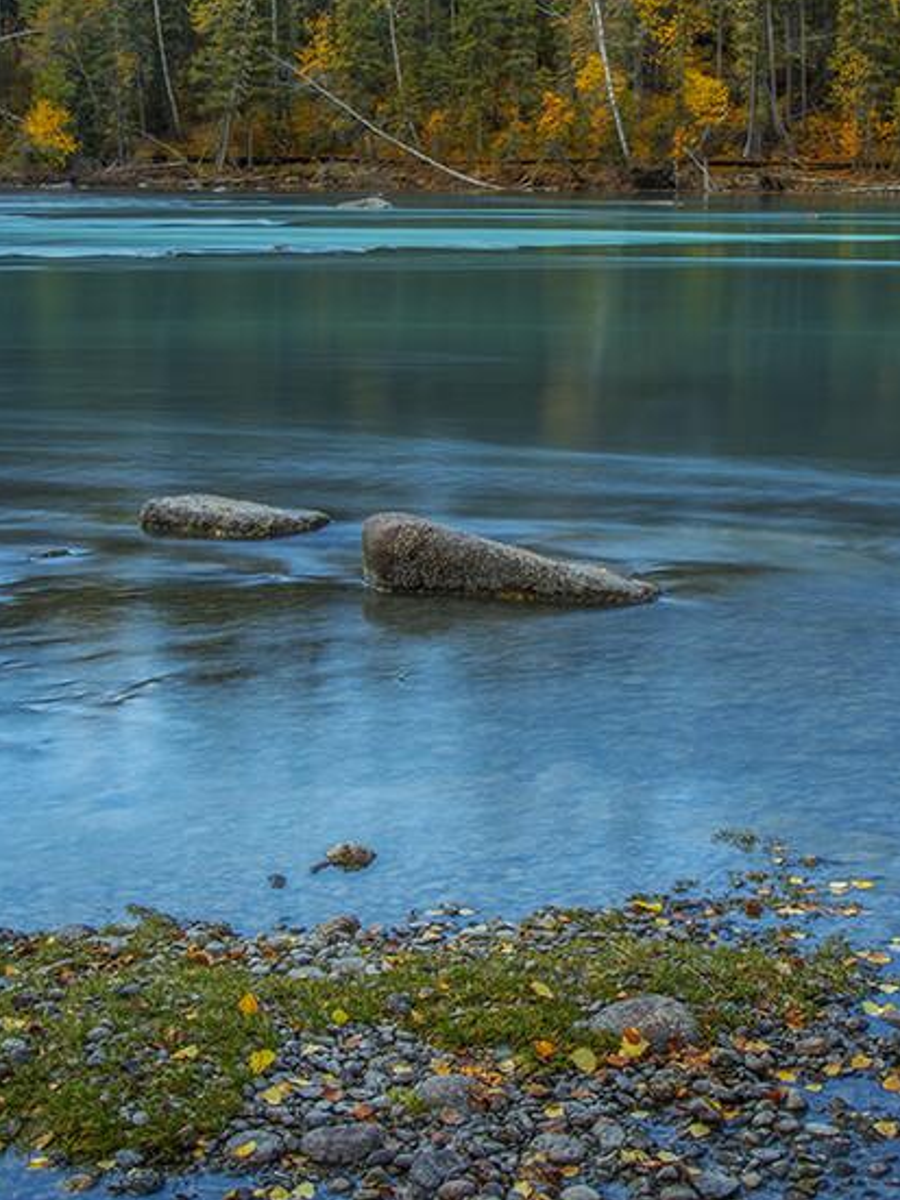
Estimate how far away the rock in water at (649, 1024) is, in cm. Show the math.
Endpoints: (588, 1017), (698, 1036)
Real size ≈ 33.8 cm
Size in the image = √((698 − 588)² + (1036 − 1017)²) = 112 px
Focal length ≈ 1970 px
Depth = focal length × real size ÷ size in the image = 1970 × 33.8 ÷ 112 = 594.5 cm
